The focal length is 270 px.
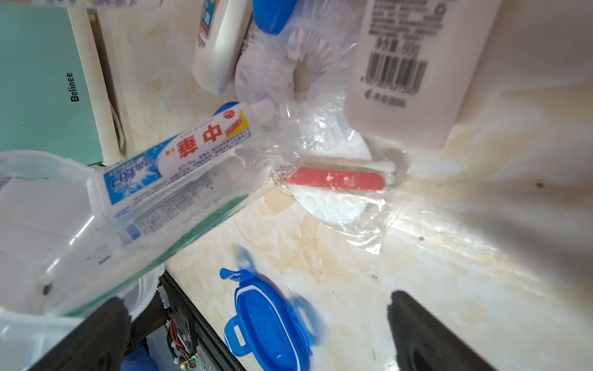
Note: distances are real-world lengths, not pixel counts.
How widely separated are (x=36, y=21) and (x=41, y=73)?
2.87 inches

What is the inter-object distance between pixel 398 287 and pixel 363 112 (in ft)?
0.289

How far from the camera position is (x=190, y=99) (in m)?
0.248

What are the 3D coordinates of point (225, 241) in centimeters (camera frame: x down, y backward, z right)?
(5.1, -27.7, -7.4)

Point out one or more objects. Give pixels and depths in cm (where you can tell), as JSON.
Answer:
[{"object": "toothpaste tube", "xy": [172, 156], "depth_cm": 11.4}, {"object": "clear-wrapped packet", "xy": [338, 177]}]

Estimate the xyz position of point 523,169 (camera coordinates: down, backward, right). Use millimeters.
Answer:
(-6, -104, 75)

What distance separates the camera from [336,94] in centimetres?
13.9

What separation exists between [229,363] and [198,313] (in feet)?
0.258

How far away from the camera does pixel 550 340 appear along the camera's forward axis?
0.382 ft

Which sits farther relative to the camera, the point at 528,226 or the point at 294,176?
the point at 294,176

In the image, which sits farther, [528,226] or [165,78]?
[165,78]

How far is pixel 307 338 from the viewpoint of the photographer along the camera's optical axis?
0.220 meters

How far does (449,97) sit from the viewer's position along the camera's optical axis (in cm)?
9.5

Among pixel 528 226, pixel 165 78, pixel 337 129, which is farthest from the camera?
pixel 165 78

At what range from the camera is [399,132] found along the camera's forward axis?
0.104 m

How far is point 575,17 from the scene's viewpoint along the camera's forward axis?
0.084 meters

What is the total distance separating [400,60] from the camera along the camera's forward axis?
0.094m
